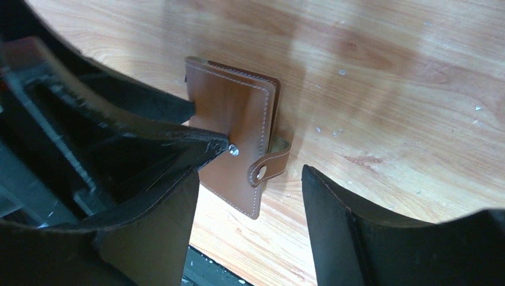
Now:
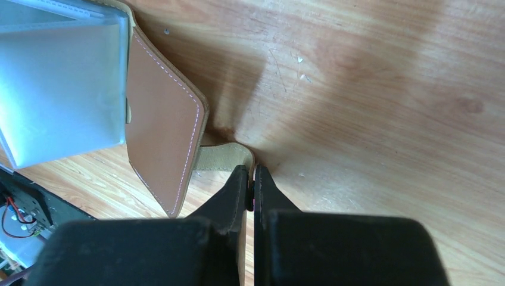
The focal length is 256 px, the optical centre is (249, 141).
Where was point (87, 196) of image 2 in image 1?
hidden
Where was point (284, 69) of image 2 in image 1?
[457, 114]
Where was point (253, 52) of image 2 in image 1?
[430, 97]
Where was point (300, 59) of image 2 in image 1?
[478, 108]
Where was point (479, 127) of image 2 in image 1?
out of view
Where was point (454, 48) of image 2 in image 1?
out of view
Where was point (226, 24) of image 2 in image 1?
[410, 73]
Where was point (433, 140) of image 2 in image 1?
out of view
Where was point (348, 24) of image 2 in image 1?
out of view
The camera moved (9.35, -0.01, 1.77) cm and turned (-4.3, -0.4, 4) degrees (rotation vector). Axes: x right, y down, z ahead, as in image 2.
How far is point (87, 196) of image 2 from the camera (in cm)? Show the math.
Match in image 1: hidden, so can't triangulate
Depth by eye: about 28.4 cm
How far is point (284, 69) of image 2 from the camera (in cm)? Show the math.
Match in image 1: (457, 114)
Lens distortion: small
Corrected for the turn = (457, 114) rotated by (4.3, 0.4, -4) degrees = (460, 79)
Parallax in x = 460 - 284 = 176 px
Pixels from centre = 460 - 249 = 211 px
Depth = (focal length * move right - pixels from centre * move ahead) / parallax = (256 * 9.35 - 211 * 1.77) / 176 = (2393.6 - 373.47) / 176 = 2020.13 / 176 = 11.5 cm
